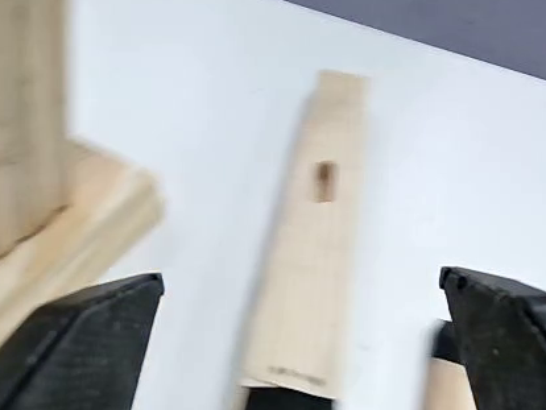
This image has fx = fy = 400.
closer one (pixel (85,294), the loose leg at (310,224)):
pixel (85,294)
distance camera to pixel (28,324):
7.0 centimeters
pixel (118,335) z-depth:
8.0 centimeters
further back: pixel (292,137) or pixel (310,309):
pixel (292,137)
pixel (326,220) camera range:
18.5 centimeters
